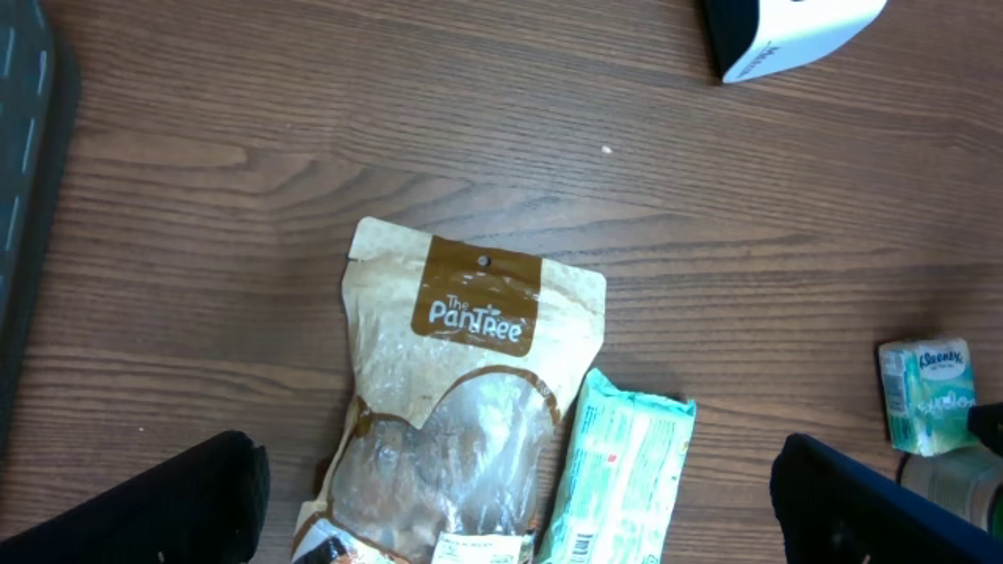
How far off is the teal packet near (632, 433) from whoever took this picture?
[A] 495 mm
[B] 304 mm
[B]
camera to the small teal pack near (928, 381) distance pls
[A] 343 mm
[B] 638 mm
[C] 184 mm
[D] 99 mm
[A]
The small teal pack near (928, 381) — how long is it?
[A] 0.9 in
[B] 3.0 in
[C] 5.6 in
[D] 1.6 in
[B]
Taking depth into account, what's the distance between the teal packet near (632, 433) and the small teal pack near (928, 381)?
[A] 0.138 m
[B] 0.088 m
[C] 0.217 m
[C]
